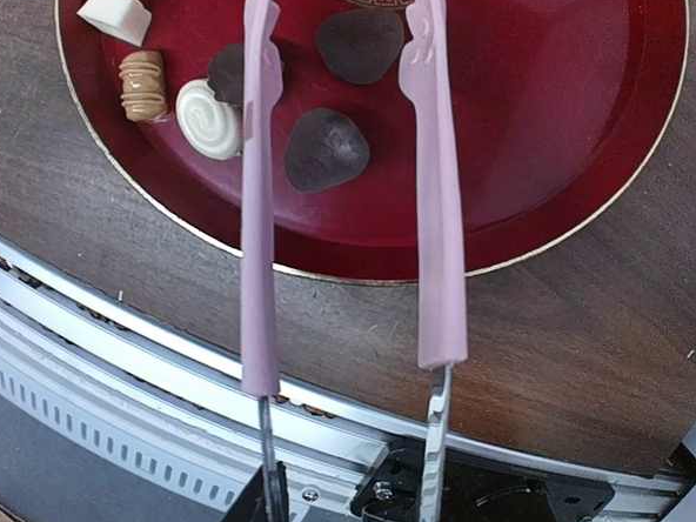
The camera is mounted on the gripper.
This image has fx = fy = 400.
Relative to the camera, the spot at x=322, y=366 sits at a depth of 201 mm.
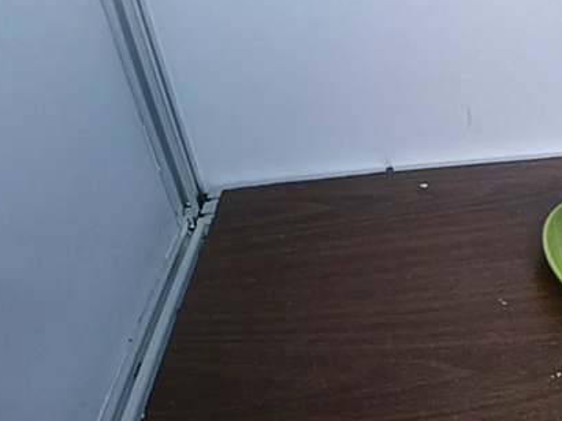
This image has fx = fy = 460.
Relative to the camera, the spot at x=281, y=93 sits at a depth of 454 mm.
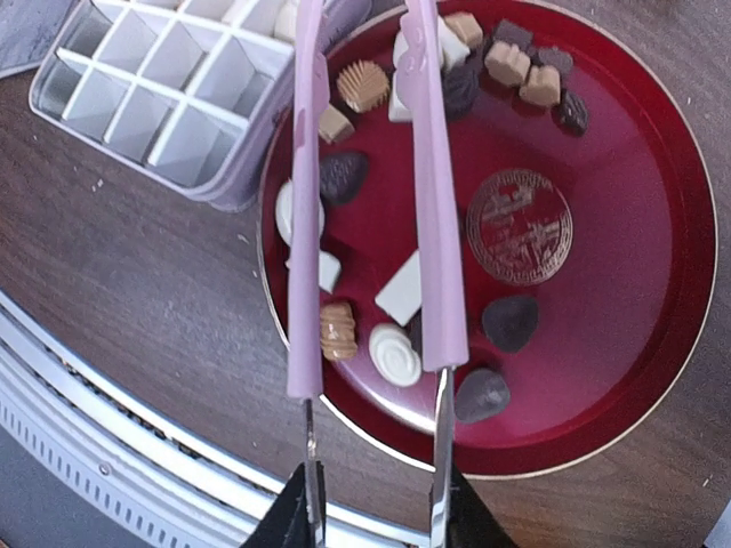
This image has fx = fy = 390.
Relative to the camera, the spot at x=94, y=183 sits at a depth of 229 mm.
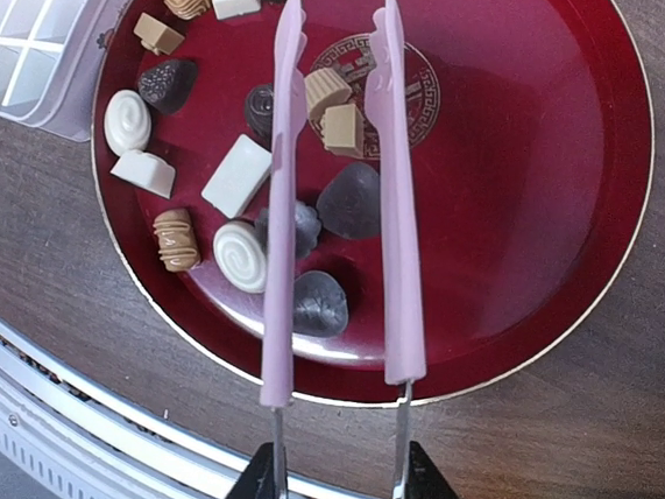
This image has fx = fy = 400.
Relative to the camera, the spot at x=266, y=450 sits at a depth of 85 mm.
